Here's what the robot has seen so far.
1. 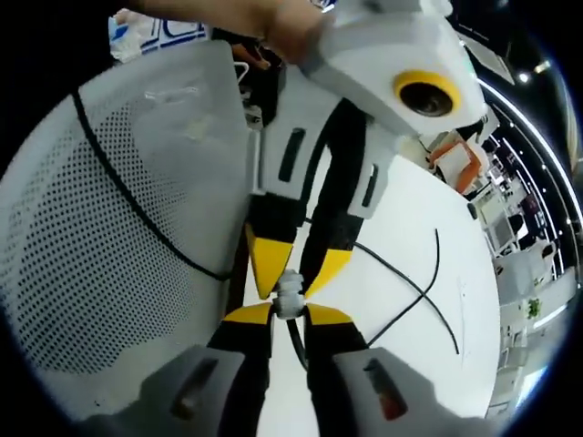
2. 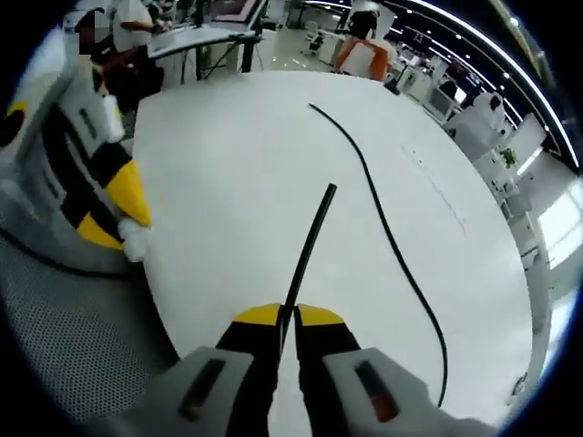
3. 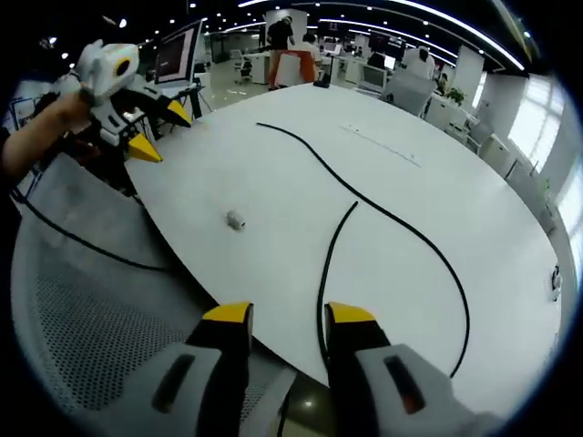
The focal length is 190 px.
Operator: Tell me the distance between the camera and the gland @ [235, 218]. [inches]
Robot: 11.9 in.
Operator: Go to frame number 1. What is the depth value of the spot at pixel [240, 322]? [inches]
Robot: 3.2 in.
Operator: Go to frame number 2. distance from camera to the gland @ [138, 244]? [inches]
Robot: 3.9 in.
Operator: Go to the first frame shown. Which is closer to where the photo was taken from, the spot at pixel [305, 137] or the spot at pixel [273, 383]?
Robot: The spot at pixel [305, 137].
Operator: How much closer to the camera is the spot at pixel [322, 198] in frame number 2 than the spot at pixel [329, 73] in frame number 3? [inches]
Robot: 97.8 in.
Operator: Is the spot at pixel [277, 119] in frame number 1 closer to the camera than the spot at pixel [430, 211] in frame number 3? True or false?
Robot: True.
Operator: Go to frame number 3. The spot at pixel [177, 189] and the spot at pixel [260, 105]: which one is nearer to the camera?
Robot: The spot at pixel [177, 189].
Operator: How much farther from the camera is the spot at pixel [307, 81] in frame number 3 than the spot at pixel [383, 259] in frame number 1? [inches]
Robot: 71.6 in.
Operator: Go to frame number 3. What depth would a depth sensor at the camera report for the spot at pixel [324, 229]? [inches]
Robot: 12.0 in.
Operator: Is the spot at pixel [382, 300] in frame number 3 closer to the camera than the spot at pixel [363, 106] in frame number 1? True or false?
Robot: False.
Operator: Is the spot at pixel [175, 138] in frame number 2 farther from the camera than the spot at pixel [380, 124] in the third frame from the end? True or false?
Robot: True.
